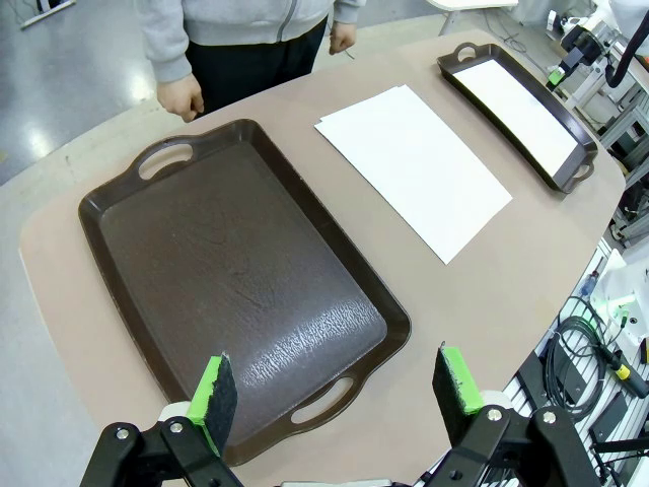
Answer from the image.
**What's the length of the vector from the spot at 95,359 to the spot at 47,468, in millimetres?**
That's roughly 1184 millimetres.

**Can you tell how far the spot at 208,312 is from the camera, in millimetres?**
Maybe 417 millimetres.

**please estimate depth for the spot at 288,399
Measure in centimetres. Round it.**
Around 40 centimetres.

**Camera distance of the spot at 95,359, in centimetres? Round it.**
It's about 37 centimetres away.

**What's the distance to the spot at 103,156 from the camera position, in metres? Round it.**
Close to 1.47 metres.

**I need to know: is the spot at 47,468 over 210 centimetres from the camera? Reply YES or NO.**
NO.

